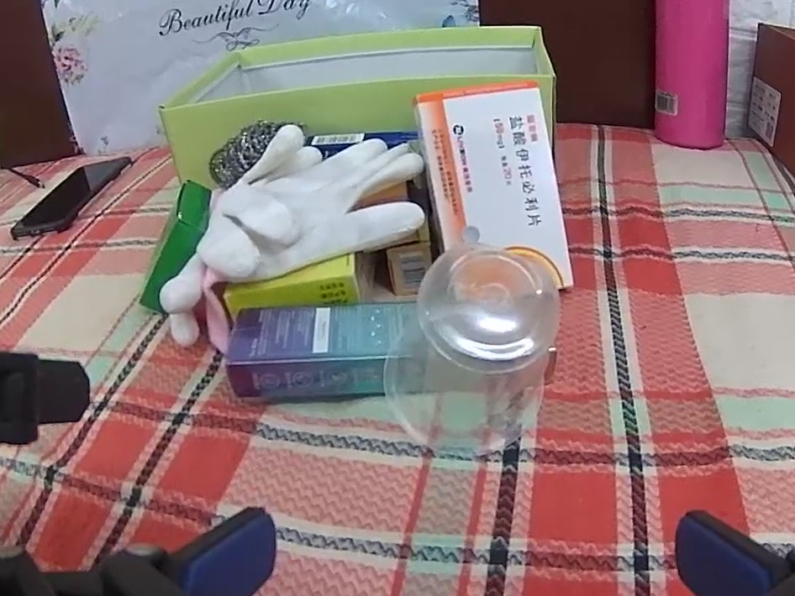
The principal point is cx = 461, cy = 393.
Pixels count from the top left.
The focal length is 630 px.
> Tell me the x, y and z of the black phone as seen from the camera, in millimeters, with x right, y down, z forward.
(-372, -135, 459)
